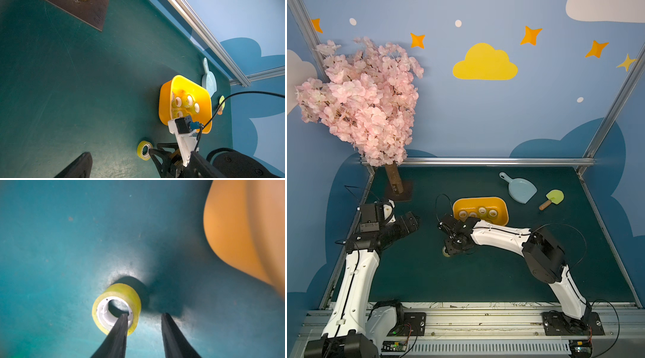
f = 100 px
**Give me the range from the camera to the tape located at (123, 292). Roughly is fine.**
0.09 metres

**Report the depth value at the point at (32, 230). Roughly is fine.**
0.11 metres

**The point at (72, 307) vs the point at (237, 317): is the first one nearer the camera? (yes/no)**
No

